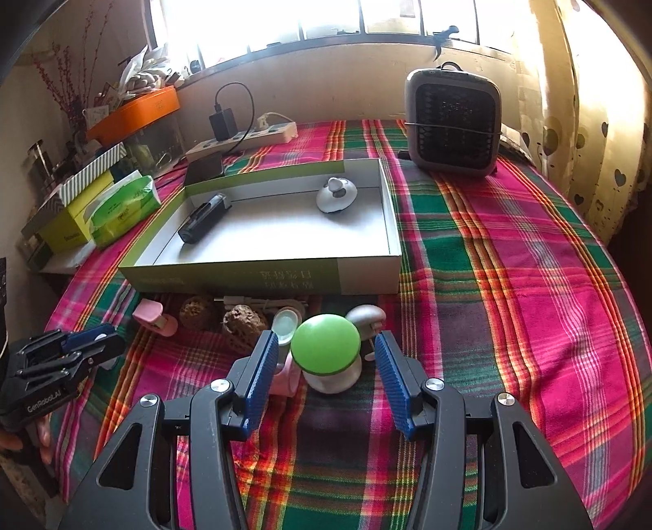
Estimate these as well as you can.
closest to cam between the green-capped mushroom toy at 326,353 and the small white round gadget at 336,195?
green-capped mushroom toy

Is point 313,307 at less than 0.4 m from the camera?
Yes

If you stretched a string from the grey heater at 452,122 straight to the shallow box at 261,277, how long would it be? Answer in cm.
26.0

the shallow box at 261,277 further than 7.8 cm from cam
Yes

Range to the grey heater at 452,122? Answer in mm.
218

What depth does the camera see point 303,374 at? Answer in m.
0.132

